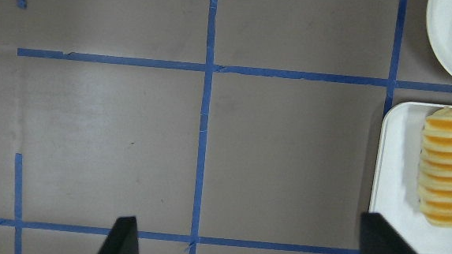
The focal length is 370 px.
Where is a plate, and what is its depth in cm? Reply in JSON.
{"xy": [394, 199], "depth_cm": 49.4}
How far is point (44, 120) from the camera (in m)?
0.483
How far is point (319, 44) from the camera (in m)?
0.466
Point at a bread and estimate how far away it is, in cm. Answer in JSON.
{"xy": [444, 163], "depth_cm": 44.9}
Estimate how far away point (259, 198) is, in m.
0.499
